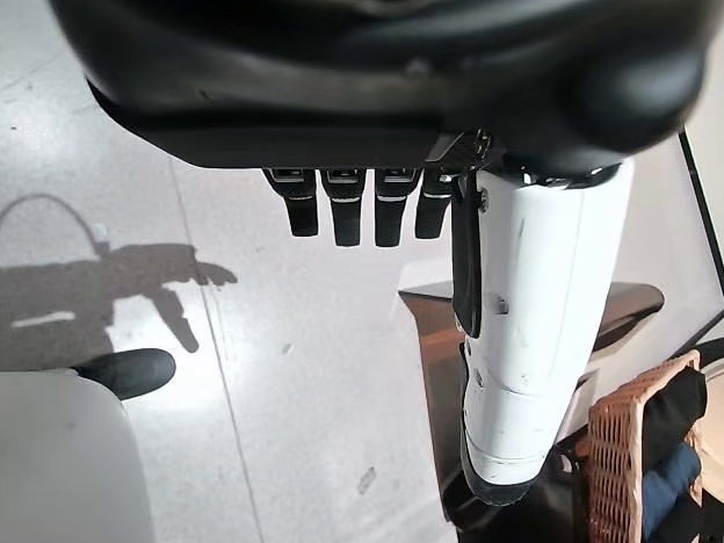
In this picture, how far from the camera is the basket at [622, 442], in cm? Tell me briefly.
The camera is 49.2 cm from the basket at [622, 442].

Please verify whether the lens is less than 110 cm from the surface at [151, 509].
Yes

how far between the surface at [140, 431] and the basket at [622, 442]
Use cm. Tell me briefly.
Roughly 65.8 cm.

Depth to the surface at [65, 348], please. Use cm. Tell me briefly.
Approximately 51.1 cm.

